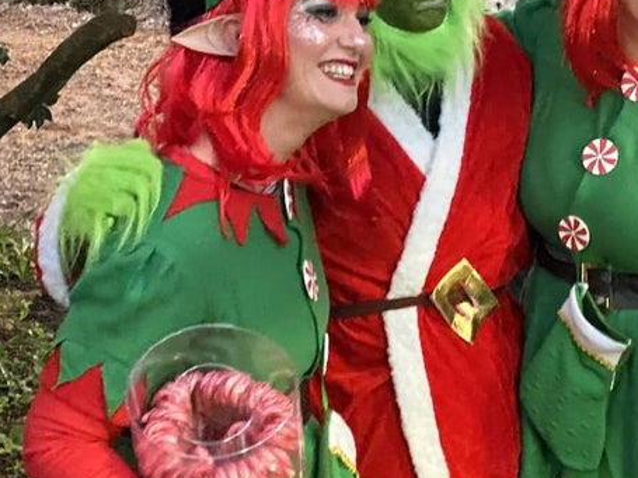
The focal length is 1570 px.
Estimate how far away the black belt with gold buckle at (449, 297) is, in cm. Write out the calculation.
Opposite edges: (334, 306), (478, 331)
True size ≈ 20.1 cm
Apparent size = √((478 − 334)² + (331 − 306)²) = 146 px
Depth = focal length × true size ÷ apparent size = 1570 × 20.1 ÷ 146 = 216.1 cm
